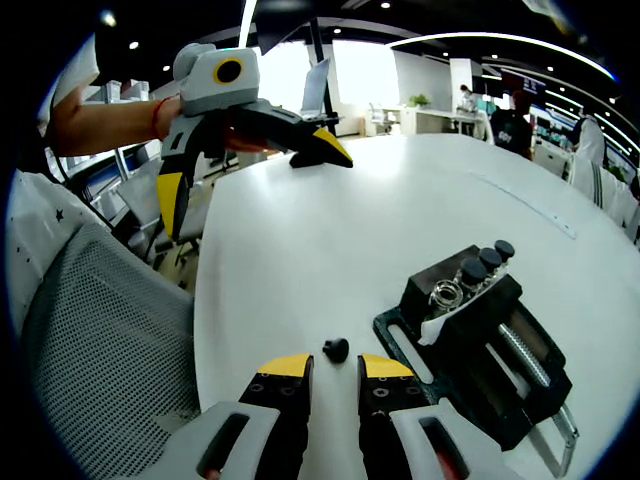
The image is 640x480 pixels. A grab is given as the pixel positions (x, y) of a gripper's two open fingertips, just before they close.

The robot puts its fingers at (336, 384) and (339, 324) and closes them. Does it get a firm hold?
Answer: Yes

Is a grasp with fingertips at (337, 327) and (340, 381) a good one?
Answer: Yes

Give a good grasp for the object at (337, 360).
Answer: [[310, 359], [363, 346]]

